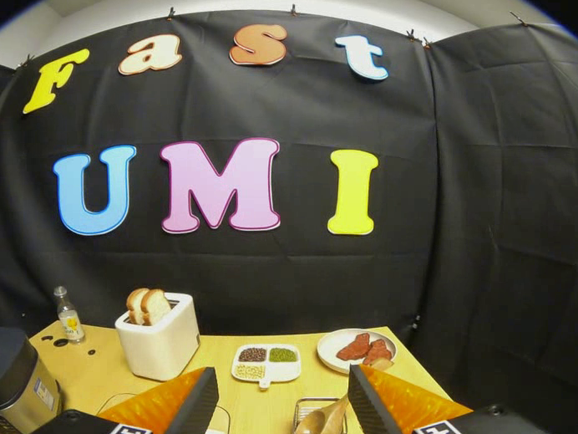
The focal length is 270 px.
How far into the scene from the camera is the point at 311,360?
56.2 centimetres

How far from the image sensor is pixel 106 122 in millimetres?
718

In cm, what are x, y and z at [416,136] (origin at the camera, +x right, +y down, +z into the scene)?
(51.4, -38.7, 96.6)

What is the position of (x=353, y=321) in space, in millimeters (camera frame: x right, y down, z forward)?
(241, 426, 893)

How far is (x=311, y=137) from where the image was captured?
2.833 feet

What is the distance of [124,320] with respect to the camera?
45.9 centimetres

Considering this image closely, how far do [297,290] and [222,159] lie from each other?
531 mm

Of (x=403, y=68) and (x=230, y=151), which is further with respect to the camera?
(x=403, y=68)

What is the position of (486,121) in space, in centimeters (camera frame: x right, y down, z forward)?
(77.8, -46.7, 78.5)

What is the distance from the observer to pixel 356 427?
0.317 meters

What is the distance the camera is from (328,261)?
870 mm

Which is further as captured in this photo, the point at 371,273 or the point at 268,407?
the point at 371,273

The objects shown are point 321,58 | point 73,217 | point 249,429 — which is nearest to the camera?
point 249,429

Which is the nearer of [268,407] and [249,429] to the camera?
[249,429]

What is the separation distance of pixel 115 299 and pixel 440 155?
1.385m

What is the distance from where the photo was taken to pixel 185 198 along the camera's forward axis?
762mm

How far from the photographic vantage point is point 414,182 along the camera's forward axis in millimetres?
950

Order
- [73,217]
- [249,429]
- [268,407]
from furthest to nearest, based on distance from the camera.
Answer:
[73,217] → [268,407] → [249,429]

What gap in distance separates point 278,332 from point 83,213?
80.8 centimetres

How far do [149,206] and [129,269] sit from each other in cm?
23.4

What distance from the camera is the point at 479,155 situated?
2.701 ft

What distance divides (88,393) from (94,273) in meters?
0.471

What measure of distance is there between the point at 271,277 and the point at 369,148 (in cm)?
61.4
